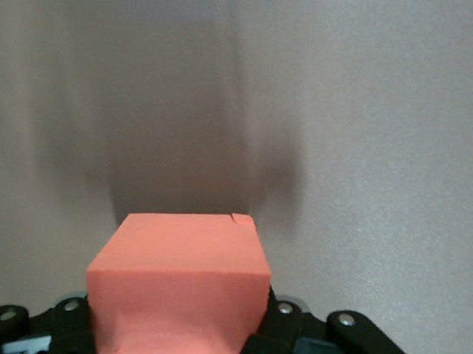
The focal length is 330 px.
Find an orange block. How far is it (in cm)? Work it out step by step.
Location: (177, 282)
Opposite edges: (87, 287), (269, 287)
Apparent size = 269 - 87 = 182 px
Actual size ~ 6.0 cm
Depth = focal length * actual size / apparent size = 330 * 6.0 / 182 = 10.9 cm
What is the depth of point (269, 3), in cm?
15.1
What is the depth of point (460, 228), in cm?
15.2
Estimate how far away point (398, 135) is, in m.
0.15
